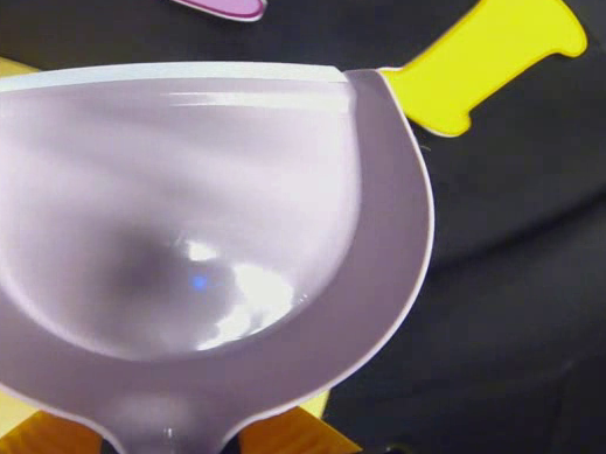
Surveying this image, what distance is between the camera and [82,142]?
141mm

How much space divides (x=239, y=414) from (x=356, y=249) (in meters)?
0.094

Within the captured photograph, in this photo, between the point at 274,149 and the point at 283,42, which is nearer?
the point at 274,149

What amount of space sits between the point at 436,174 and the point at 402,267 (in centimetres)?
44.2

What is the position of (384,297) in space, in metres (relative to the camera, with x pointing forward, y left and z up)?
(0.140, -0.033, -0.030)

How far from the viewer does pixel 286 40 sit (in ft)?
1.364

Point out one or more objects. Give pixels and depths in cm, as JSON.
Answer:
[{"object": "dustpan", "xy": [169, 225], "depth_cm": 15.5}]

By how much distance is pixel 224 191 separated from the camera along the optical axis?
0.163m

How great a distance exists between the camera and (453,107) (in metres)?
0.436

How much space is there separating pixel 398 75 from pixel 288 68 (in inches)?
12.06

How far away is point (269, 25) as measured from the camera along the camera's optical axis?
0.399 m

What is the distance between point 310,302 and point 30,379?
116mm

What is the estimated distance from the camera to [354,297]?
0.496 feet

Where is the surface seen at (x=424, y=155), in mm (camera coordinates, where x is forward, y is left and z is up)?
(518, -183, 110)

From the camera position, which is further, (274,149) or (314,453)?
(274,149)

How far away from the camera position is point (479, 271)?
66.0 centimetres

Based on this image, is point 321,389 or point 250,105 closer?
point 321,389

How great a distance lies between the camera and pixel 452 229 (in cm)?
62.9
